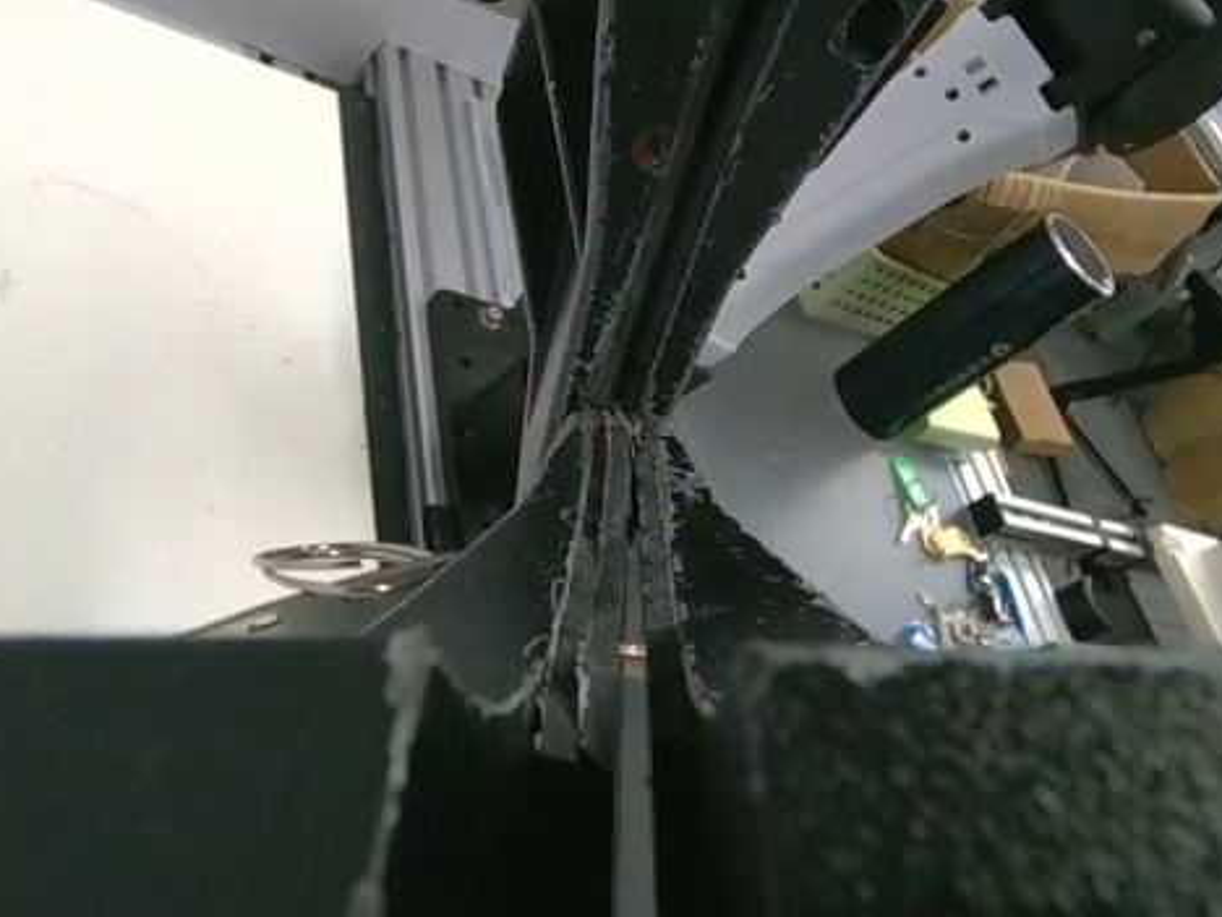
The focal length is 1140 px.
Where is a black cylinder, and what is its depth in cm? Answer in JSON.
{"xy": [1043, 275], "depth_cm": 78.1}
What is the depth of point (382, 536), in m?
0.53
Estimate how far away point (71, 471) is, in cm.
44.8
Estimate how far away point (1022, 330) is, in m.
0.80
